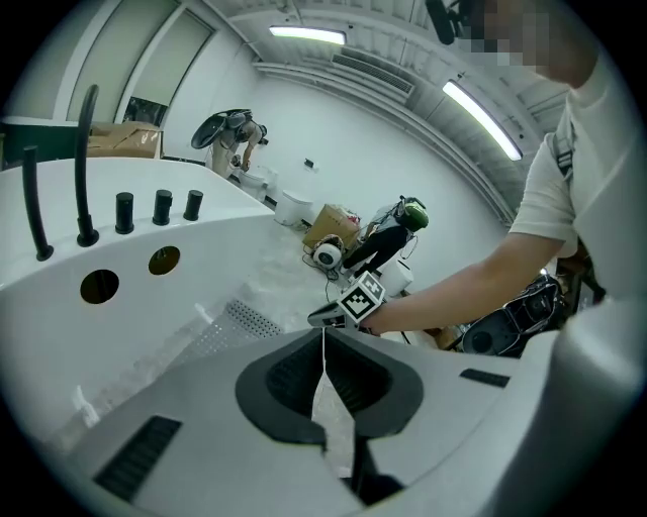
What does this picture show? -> A fisheye view of a white-walled room where a person in a white top reaches toward a cube with a black-and-white marker pattern, with two other people in the background.
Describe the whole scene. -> The view is a wide, round fisheye image of a bright indoor room with white walls and long ceiling lights. A large white tub-like object with black fittings and round holes is on the left, and a person in a white top reaches in from the right toward a gripper with a patterned cube. Two more people bend over near the far wall, among boxes and white containers.
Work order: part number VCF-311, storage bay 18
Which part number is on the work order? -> The part number is VCF-311.
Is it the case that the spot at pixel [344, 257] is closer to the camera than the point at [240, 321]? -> No
